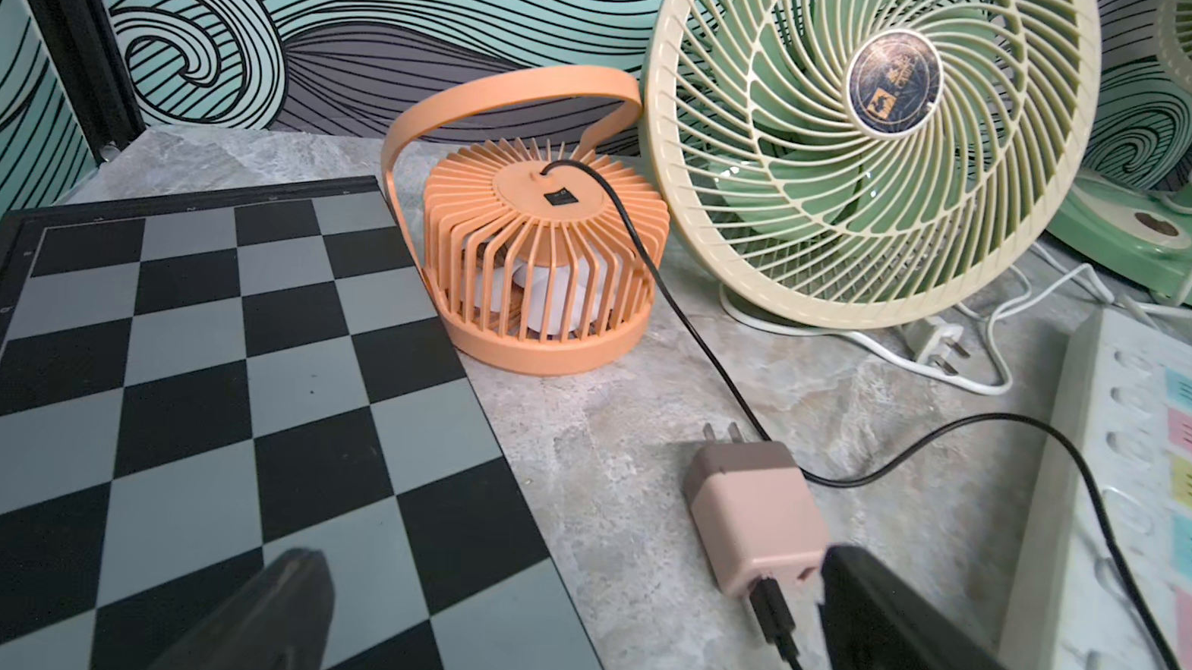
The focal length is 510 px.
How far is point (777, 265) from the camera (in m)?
0.277
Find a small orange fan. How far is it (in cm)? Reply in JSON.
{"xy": [539, 285], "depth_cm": 22.8}
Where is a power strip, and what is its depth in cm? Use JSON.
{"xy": [1167, 418], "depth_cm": 24.7}
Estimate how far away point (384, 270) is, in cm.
23.2
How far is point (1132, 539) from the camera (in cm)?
19.0
